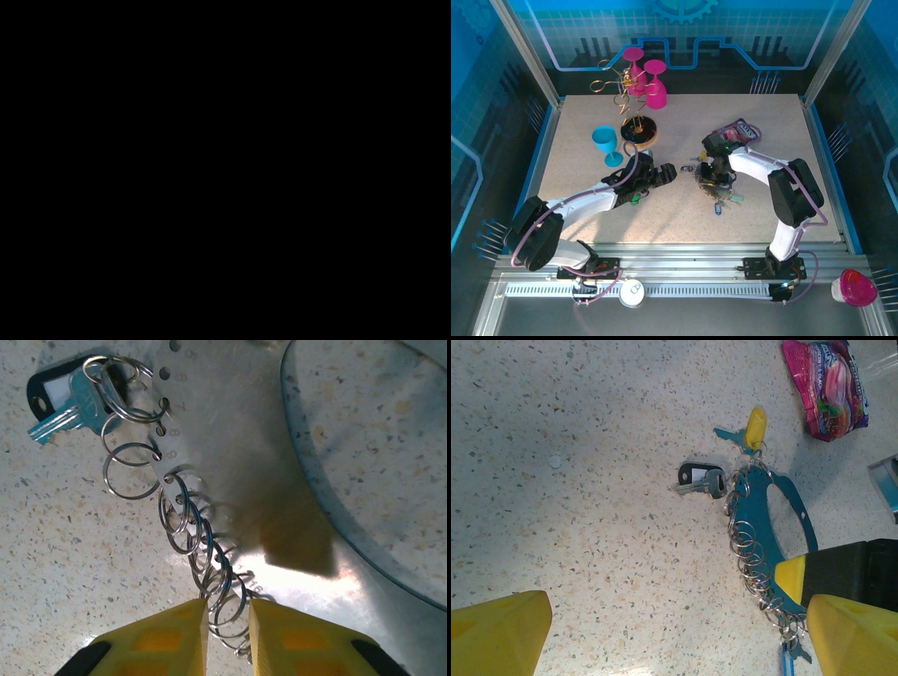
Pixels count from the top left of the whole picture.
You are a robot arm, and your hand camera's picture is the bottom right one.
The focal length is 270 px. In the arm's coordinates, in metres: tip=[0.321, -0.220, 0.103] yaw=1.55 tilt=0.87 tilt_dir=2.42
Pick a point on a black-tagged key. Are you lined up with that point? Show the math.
Black-tagged key: at (702, 484)
Where the gripper would land if lowered straight down: (589, 582)
Gap right in the image ≈ 0.089 m
Gap up in the image ≈ 0.073 m
Image right, in the arm's axes = (cos(yaw), sin(yaw)) = (cos(1.55), sin(1.55)) = (0.021, 1.000)
Image up, in the arm's axes = (-sin(yaw), cos(yaw)) = (-1.000, 0.021)
Move = gap right × image right + gap up × image up = 0.089 × (0.021, 1.000) + 0.073 × (-1.000, 0.021) = (-0.071, 0.091) m
Goal = tip + move = (0.321, -0.220) + (-0.071, 0.091) = (0.250, -0.129) m
Distance to move = √((-0.071)² + 0.091²) = 0.115 m
Lined up (within 0.02 m)? 0.115 ≥ 0.02, so no
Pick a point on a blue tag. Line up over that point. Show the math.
Blue tag: at (790, 660)
Where the gripper would land if lowered straight down: (589, 582)
Gap right in the image ≈ 0.197 m
Gap up in the image ≈ -0.087 m
Image right, in the arm's axes = (cos(yaw), sin(yaw)) = (cos(1.55), sin(1.55)) = (0.021, 1.000)
Image up, in the arm's axes = (-sin(yaw), cos(yaw)) = (-1.000, 0.021)
Move = gap right × image right + gap up × image up = 0.197 × (0.021, 1.000) + (-0.087) × (-1.000, 0.021) = (0.091, 0.195) m
Goal = tip + move = (0.321, -0.220) + (0.091, 0.195) = (0.412, -0.025) m
Distance to move = √(0.091² + 0.195²) = 0.215 m
Already lined up (within 0.02 m)? 0.215 ≥ 0.02, so no
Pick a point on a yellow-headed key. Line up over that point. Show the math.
Yellow-headed key: at (754, 426)
Where the gripper would land if lowered straight down: (589, 582)
Gap right in the image ≈ 0.156 m
Gap up in the image ≈ 0.140 m
Image right, in the arm's axes = (cos(yaw), sin(yaw)) = (cos(1.55), sin(1.55)) = (0.021, 1.000)
Image up, in the arm's axes = (-sin(yaw), cos(yaw)) = (-1.000, 0.021)
Move = gap right × image right + gap up × image up = 0.156 × (0.021, 1.000) + 0.140 × (-1.000, 0.021) = (-0.137, 0.159) m
Goal = tip + move = (0.321, -0.220) + (-0.137, 0.159) = (0.184, -0.061) m
Distance to move = √((-0.137)² + 0.159²) = 0.210 m
Already lined up (within 0.02 m)? 0.210 ≥ 0.02, so no
